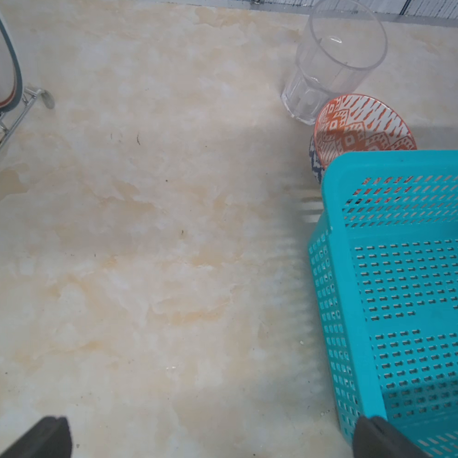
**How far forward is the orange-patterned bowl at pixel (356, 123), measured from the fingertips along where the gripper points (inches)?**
The orange-patterned bowl at pixel (356, 123) is 11.5 in ahead.

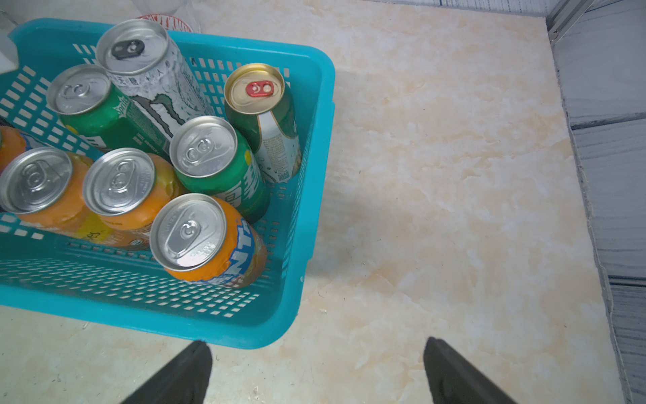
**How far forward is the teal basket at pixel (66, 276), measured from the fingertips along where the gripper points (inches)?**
The teal basket at pixel (66, 276) is 3.8 in ahead.

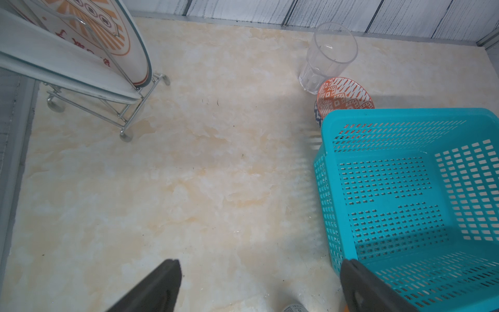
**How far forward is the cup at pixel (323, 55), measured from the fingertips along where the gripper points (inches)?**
The cup at pixel (323, 55) is 10.7 in ahead.

